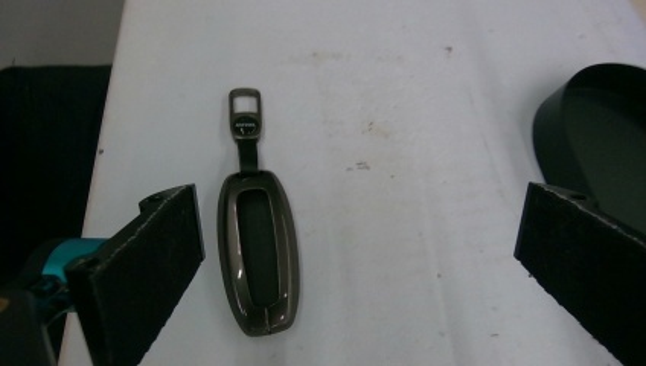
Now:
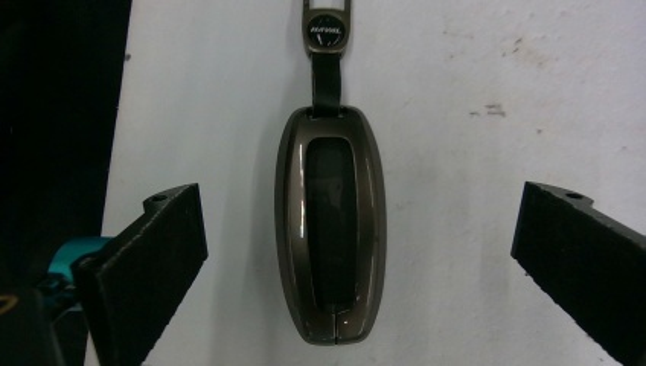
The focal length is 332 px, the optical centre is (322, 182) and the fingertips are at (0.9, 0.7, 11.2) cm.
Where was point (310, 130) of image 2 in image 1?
[239, 186]
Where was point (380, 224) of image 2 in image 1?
[292, 243]
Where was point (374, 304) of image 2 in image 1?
[294, 298]
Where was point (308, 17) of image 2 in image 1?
[233, 118]
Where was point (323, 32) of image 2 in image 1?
[244, 126]
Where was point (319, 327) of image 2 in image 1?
[257, 321]
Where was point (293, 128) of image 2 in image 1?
[227, 186]
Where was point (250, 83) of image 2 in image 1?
[194, 162]
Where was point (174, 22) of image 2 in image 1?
[136, 126]
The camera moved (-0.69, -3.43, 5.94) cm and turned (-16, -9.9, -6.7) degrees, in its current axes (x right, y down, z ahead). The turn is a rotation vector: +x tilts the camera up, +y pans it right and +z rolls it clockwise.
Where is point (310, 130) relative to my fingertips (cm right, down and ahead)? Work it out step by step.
Match in image 1: (239, 186)
Lens distortion: small
Without the rotation = (239, 186) rotated by (16, 9.9, 6.7) degrees = (302, 86)
Shift in y = 86 - 130 = -44 px
Pixels from centre = 86 - 182 = -96 px
Depth = (focal length × move down - pixels from centre × move ahead) / shift = (332 × (-3.43) - (-96) × 5.94) / (-44) = (-1138.76 - (-570.24)) / (-44) = -568.52 / (-44) = 12.9 cm
Right of the camera = (x - centre x) × depth / focal length = (310 - 322) × 12.9 / 332 = -0.5 cm
Down from the camera = (y - centre y) × depth / focal length = (130 - 182) × 12.9 / 332 = -2.0 cm
From the fingertips = (right, down, depth) - fingertips = (-0.5, -2.0, 12.9) - (0.9, 0.7, 11.2) = (-1.4, -2.7, 1.7) cm
Between the fingers? no
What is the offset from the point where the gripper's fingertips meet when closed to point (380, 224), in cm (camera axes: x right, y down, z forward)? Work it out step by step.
Match in image 1: (292, 243)
Lens distortion: small
Without the rotation = (292, 243) rotated by (16, 9.9, 6.7) degrees = (348, 149)
Shift in y = 149 - 224 = -75 px
Pixels from centre = 149 - 182 = -33 px
Depth = (focal length × move down - pixels from centre × move ahead) / shift = (332 × (-3.43) - (-33) × 5.94) / (-75) = (-1138.76 - (-196.02)) / (-75) = -942.74 / (-75) = 12.6 cm
Right of the camera = (x - centre x) × depth / focal length = (380 - 322) × 12.6 / 332 = 2.2 cm
Down from the camera = (y - centre y) × depth / focal length = (224 - 182) × 12.6 / 332 = 1.6 cm
From the fingertips = (right, down, depth) - fingertips = (2.2, 1.6, 12.6) - (0.9, 0.7, 11.2) = (1.3, 0.9, 1.4) cm
Between the fingers? maybe
